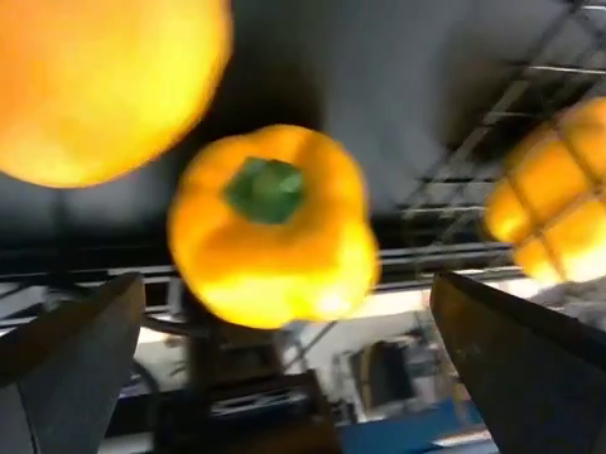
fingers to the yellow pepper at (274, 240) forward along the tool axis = 4.0 cm.
